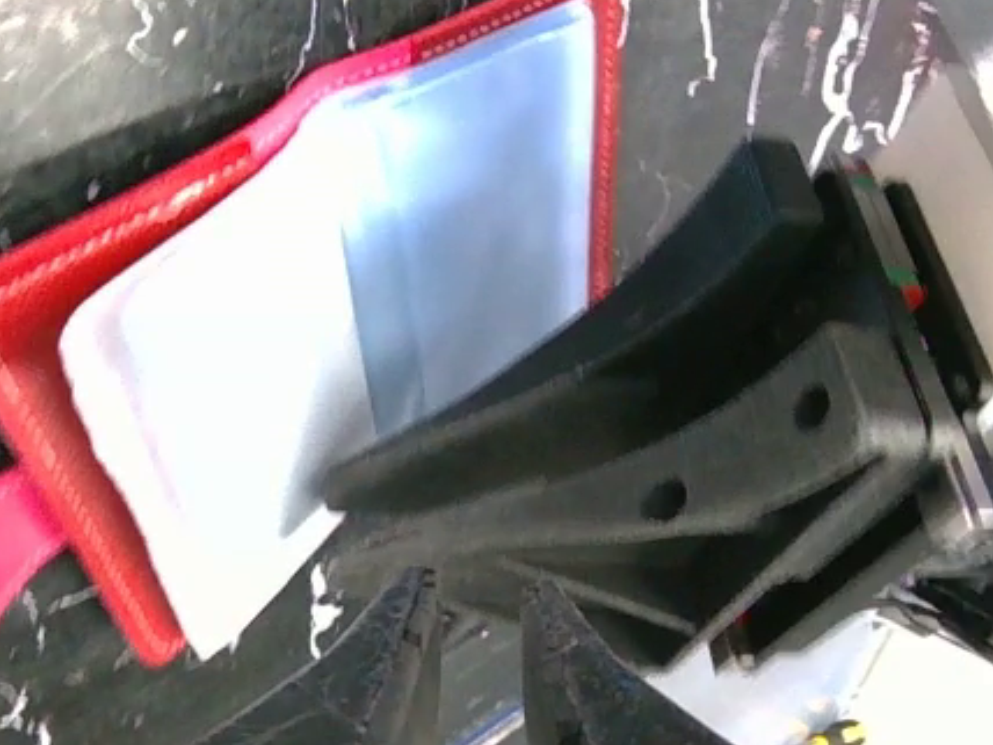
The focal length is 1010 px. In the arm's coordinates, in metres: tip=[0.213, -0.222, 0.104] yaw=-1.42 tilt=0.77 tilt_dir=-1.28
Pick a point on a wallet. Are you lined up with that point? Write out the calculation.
Wallet: at (288, 298)
Going straight down, the gripper lands at: (214, 370)
Error right in the image ≈ 0.019 m
Error up in the image ≈ 0.005 m
Image right, in the arm's axes = (cos(yaw), sin(yaw)) = (cos(-1.42), sin(-1.42)) = (0.150, -0.989)
Image up, in the arm's axes = (-sin(yaw), cos(yaw)) = (0.989, 0.150)
Move = error right × image right + error up × image up = 0.019 × (0.150, -0.989) + 0.005 × (0.989, 0.150) = (0.008, -0.018) m
Goal = tip + move = (0.213, -0.222) + (0.008, -0.018) = (0.221, -0.240) m
Length of the move = √(0.008² + (-0.018)²) = 0.01970 m
Lined up (within 0.02 m)? 0.01970 < 0.02, so yes
